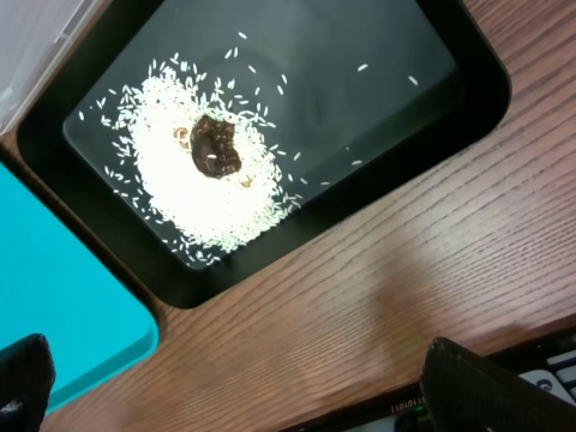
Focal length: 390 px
the teal tray at 11,282 horizontal side vs hand = left
tool-frame up/down offset to the black tray at 397,125 (inches) = 0.8 up
L/R of the black tray at 397,125 w.r.t. gripper = right
gripper advance to level with the teal tray at 11,282 (inches) = 10.6
